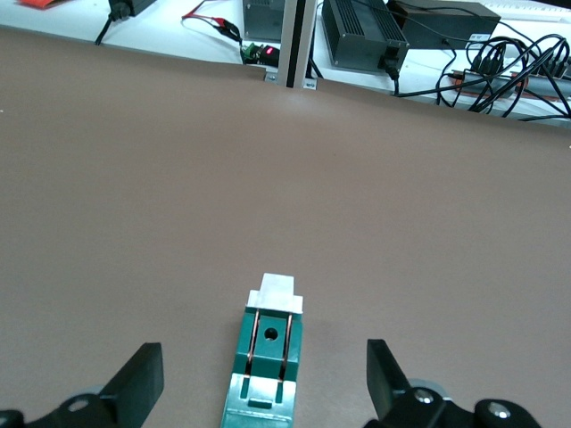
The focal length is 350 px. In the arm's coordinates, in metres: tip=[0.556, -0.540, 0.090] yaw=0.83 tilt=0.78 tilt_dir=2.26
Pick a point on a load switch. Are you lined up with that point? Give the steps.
Load switch: at (266, 358)
Going straight down, the gripper lands at: (258, 384)
Error right in the picture ≈ 0.003 m
Error up in the picture ≈ 0.011 m
Picture right, in the arm's axes = (cos(yaw), sin(yaw)) = (cos(0.83), sin(0.83)) = (0.675, 0.738)
Picture up, in the arm's axes = (-sin(yaw), cos(yaw)) = (-0.738, 0.675)
Move = error right * picture right + error up * picture up = 0.003 * (0.675, 0.738) + 0.011 * (-0.738, 0.675) = (-0.006, 0.010) m
Target = tip + move = (0.556, -0.540) + (-0.006, 0.010) = (0.550, -0.530) m
Distance to move = sqrt((-0.006)^2 + 0.010^2) = 0.012 m
Lined up (within 0.02 m)? 0.012 < 0.02, so yes
